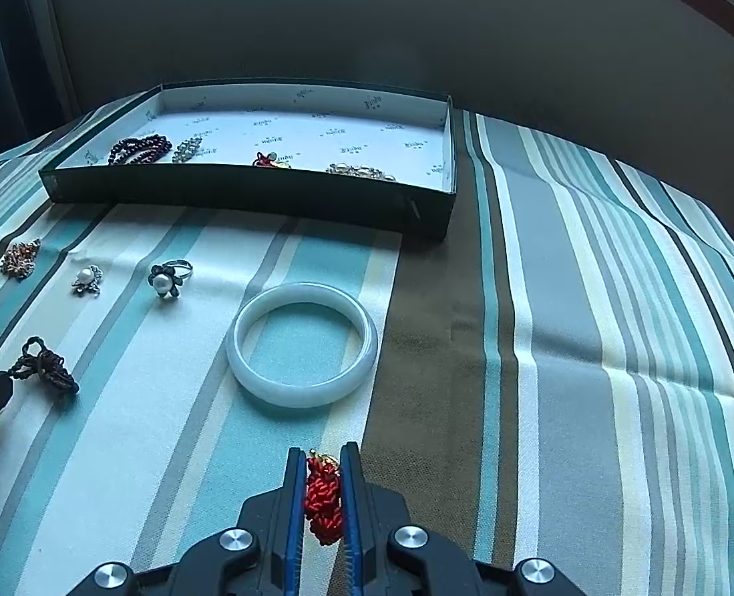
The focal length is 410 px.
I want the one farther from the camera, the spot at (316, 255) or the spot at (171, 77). The spot at (171, 77).
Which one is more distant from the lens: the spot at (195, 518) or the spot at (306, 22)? The spot at (306, 22).
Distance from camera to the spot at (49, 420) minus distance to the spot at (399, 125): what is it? -0.248 m.
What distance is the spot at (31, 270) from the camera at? 0.220 m.
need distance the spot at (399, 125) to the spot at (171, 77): 0.664 m.
